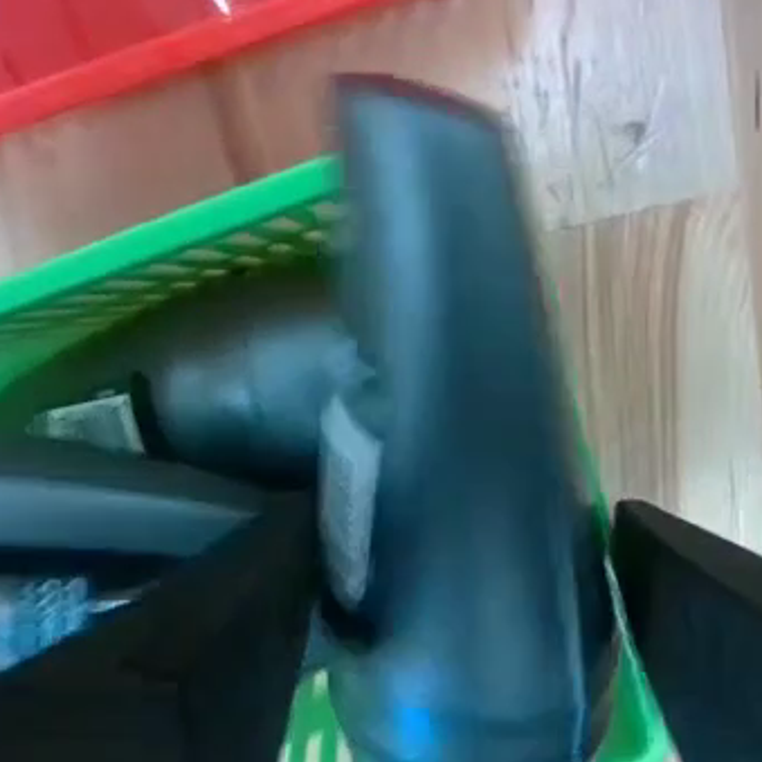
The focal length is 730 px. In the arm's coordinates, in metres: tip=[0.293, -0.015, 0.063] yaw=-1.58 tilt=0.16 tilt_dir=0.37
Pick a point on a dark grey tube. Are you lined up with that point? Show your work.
Dark grey tube: at (450, 441)
Where the gripper would land: (466, 526)
Offset right in the picture ≈ -0.002 m
Offset up in the picture ≈ 0.019 m
Picture right, in the arm's axes = (cos(yaw), sin(yaw)) = (cos(-1.58), sin(-1.58)) = (-0.009, -1.000)
Picture up, in the arm's axes = (-sin(yaw), cos(yaw)) = (1.000, -0.009)
Move = offset right × picture right + offset up × picture up = -0.002 × (-0.009, -1.000) + 0.019 × (1.000, -0.009) = (0.019, 0.002) m
Goal = tip + move = (0.293, -0.015) + (0.019, 0.002) = (0.312, -0.013) m
Length of the move = √(0.019² + 0.002²) = 0.019 m
Lined up (within 0.02 m)? 0.019 < 0.02, so yes
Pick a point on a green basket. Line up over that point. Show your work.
Green basket: at (127, 284)
Where the gripper would land: (466, 526)
Offset right in the picture ≈ -0.052 m
Offset up in the picture ≈ 0.036 m
Picture right, in the arm's axes = (cos(yaw), sin(yaw)) = (cos(-1.58), sin(-1.58)) = (-0.009, -1.000)
Picture up, in the arm's axes = (-sin(yaw), cos(yaw)) = (1.000, -0.009)
Move = offset right × picture right + offset up × picture up = -0.052 × (-0.009, -1.000) + 0.036 × (1.000, -0.009) = (0.036, 0.052) m
Goal = tip + move = (0.293, -0.015) + (0.036, 0.052) = (0.329, 0.037) m
Length of the move = √(0.036² + 0.052²) = 0.063 m
Already lined up (within 0.02 m)? 0.063 ≥ 0.02, so no
